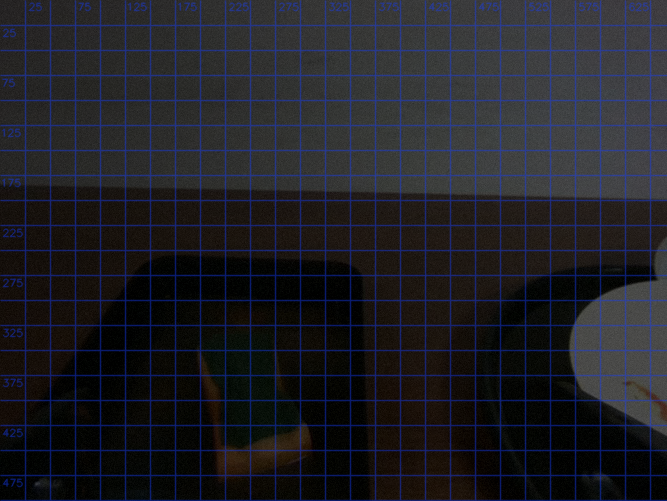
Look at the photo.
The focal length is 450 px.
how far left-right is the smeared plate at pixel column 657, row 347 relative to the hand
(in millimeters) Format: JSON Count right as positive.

{"right_mm": 255}

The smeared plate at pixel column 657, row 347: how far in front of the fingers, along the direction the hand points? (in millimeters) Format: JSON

{"estimate_mm": 205}

